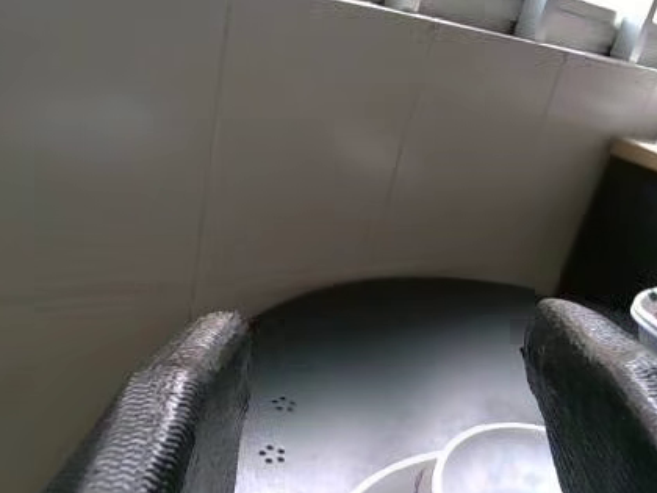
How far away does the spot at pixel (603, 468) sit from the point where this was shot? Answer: 0.072 meters
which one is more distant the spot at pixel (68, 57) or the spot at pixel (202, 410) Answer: the spot at pixel (68, 57)
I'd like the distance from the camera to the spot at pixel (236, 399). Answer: 0.087 meters
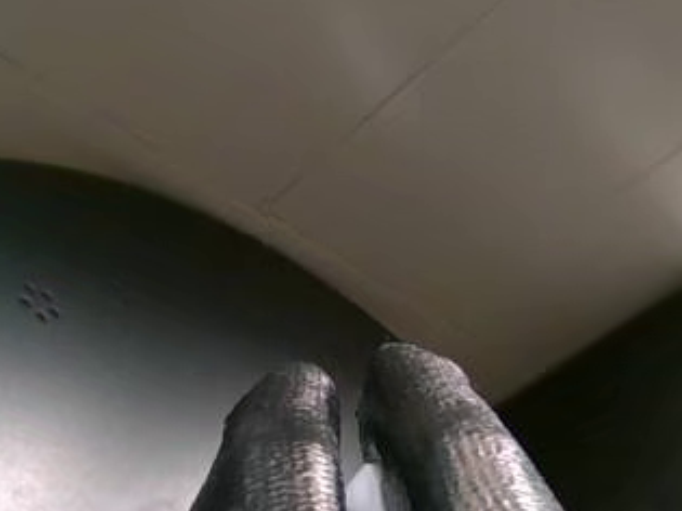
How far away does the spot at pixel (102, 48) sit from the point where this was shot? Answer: 0.398 meters
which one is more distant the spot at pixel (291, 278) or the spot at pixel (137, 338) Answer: the spot at pixel (291, 278)
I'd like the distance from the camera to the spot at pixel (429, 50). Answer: 0.470 meters
